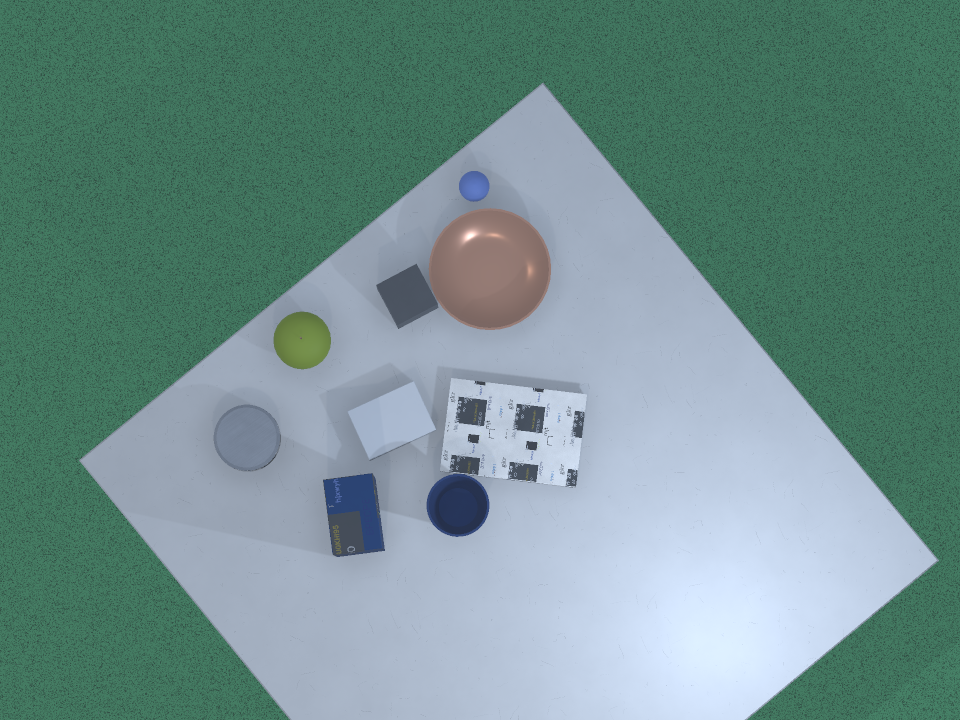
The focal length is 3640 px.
**In this picture, how far from the camera is the box at (391, 420)?
(A) 8.8 meters (B) 4.7 meters**
B

**How far does the camera sit from the ball at (474, 186)?
(A) 15.1 meters (B) 2.6 meters (C) 4.7 meters (D) 8.4 meters**
C

**How far away from the viewer does the point at (562, 474) sit?
(A) 2.6 meters (B) 0.8 meters (C) 1.4 meters (D) 4.7 meters**
D

**From where this photo was taken, how far away is the book at (513, 433)?
(A) 4.7 meters (B) 10.1 meters**
A

**Tell me the distance from the viewpoint to the point at (502, 402).
(A) 4.7 meters (B) 1.9 meters (C) 3.0 meters (D) 1.2 meters**
A

**At what distance from the camera does the can at (247, 438) appear?
(A) 4.7 meters (B) 9.4 meters**
A

**distance from camera to the point at (443, 497)?
(A) 9.6 meters (B) 19.8 meters (C) 4.7 meters**
C

**How far would I have to move to get from the ball at (474, 186) to the can at (247, 438) in a straight line?
(A) 1.4 meters (B) 2.6 meters (C) 0.4 meters (D) 0.8 meters**
C

